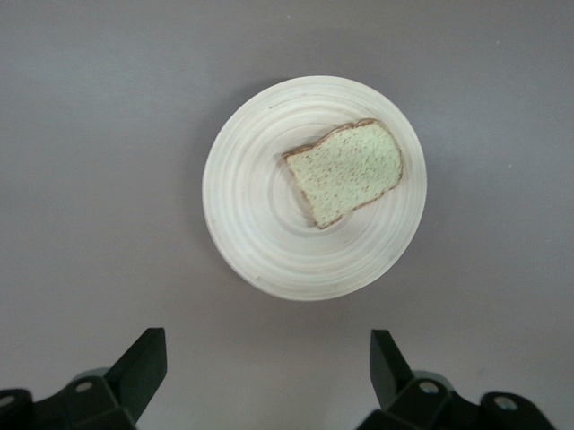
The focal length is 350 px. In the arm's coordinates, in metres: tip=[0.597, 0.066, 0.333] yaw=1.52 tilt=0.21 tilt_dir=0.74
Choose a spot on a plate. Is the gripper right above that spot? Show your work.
Plate: at (243, 198)
Going straight down, the gripper lands at: (247, 211)
Offset right in the picture ~ -0.005 m
Offset up in the picture ~ 0.018 m
Picture right, in the arm's axes = (cos(yaw), sin(yaw)) = (cos(1.52), sin(1.52)) = (0.051, 0.999)
Picture up, in the arm's axes = (-sin(yaw), cos(yaw)) = (-0.999, 0.051)
Move = offset right * picture right + offset up * picture up = -0.005 * (0.051, 0.999) + 0.018 * (-0.999, 0.051) = (-0.018, -0.004) m
Goal = tip + move = (0.597, 0.066) + (-0.018, -0.004) = (0.579, 0.062) m
Length of the move = sqrt((-0.018)**2 + (-0.004)**2) = 0.018 m
Lined up (within 0.02 m)? 0.018 < 0.02, so yes
